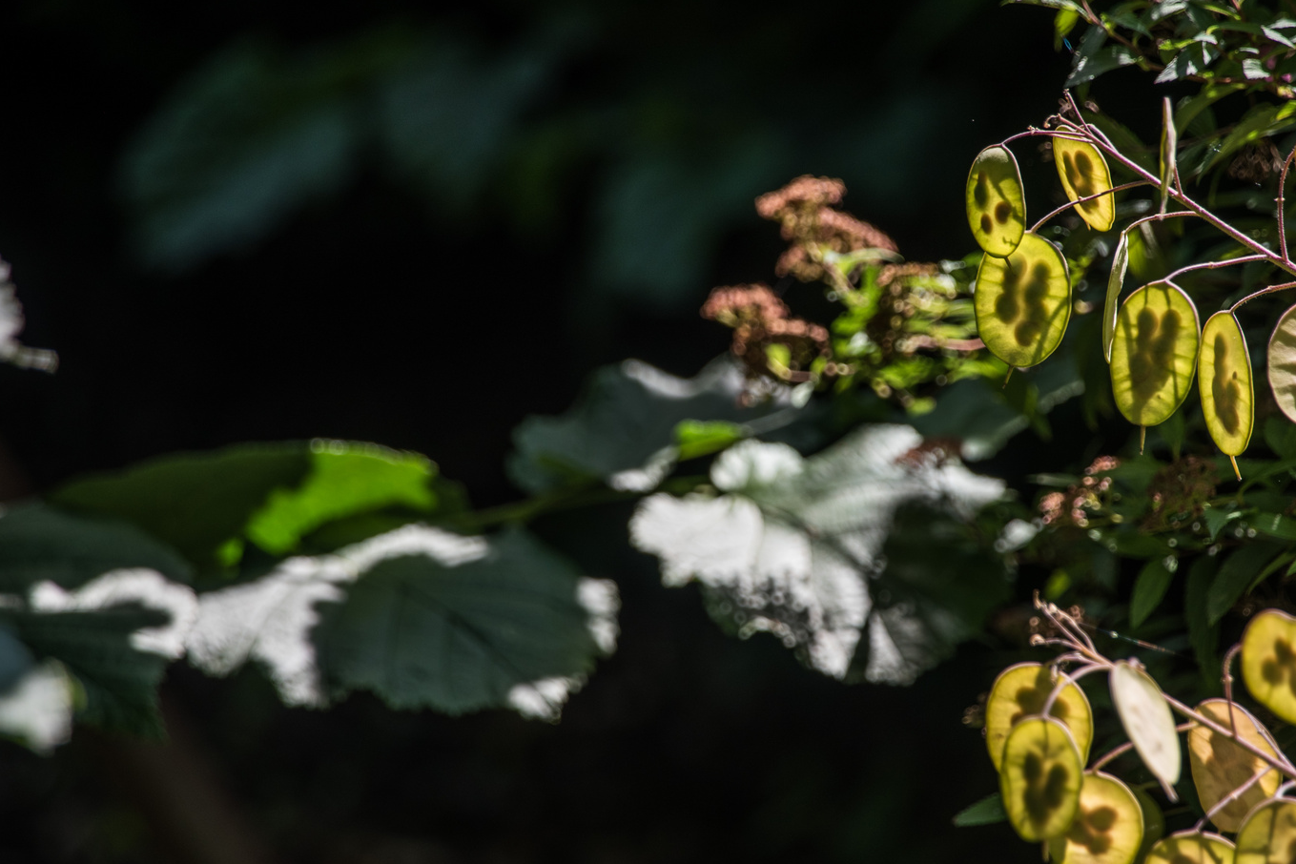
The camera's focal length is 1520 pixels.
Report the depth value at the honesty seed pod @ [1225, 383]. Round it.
About 17 inches
